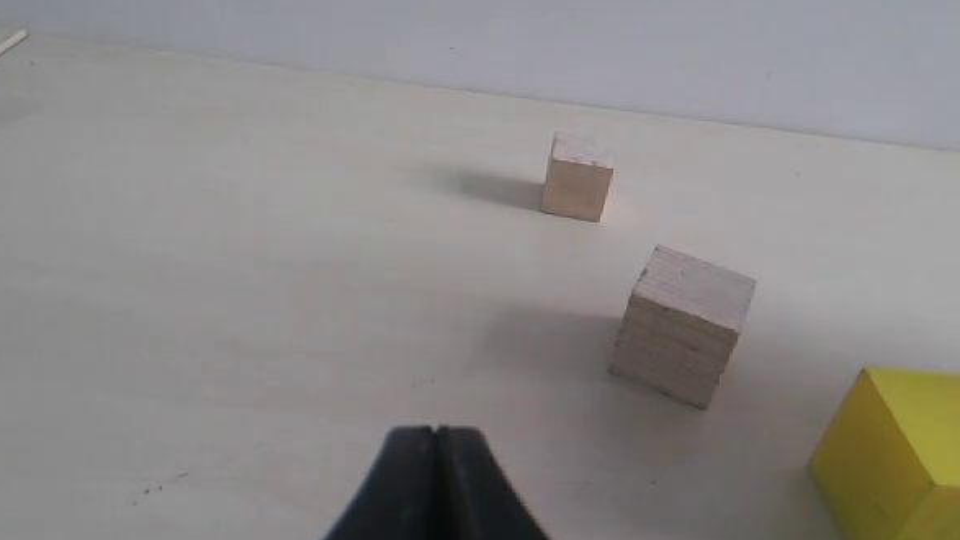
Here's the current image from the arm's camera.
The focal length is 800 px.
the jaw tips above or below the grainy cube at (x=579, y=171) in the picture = below
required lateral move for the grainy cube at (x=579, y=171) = right
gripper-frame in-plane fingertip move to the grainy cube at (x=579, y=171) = right 8.9 cm / down 4.4 cm
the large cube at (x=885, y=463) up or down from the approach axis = down
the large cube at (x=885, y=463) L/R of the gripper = right
